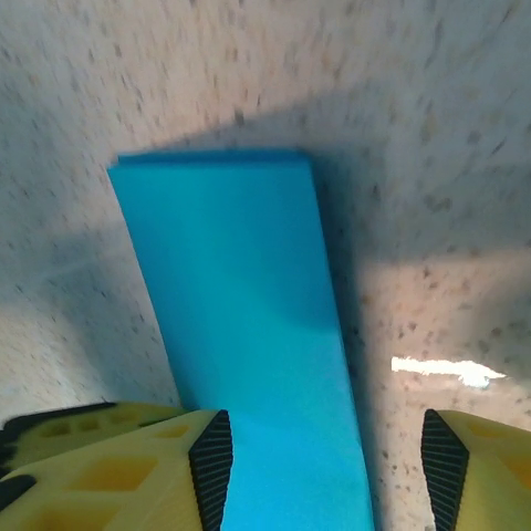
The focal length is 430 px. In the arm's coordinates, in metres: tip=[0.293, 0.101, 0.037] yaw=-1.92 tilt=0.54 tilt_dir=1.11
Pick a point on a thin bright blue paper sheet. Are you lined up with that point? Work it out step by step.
Thin bright blue paper sheet: pixel (224, 224)
Spot straight below the gripper: (385, 357)
Offset right in the image ≈ -0.050 m
Offset up in the image ≈ 0.031 m
Image right, in the arm's axes = (cos(yaw), sin(yaw)) = (cos(-1.92), sin(-1.92)) = (-0.342, -0.940)
Image up, in the arm's axes = (-sin(yaw), cos(yaw)) = (0.940, -0.342)
Move = offset right × image right + offset up × image up = -0.050 × (-0.342, -0.940) + 0.031 × (0.940, -0.342) = (0.046, 0.036) m
New position = tip + move = (0.293, 0.101) + (0.046, 0.036) = (0.339, 0.137) m
Length of the move = √(0.046² + 0.036²) = 0.058 m
Lined up (within 0.02 m)? 0.058 ≥ 0.02, so no
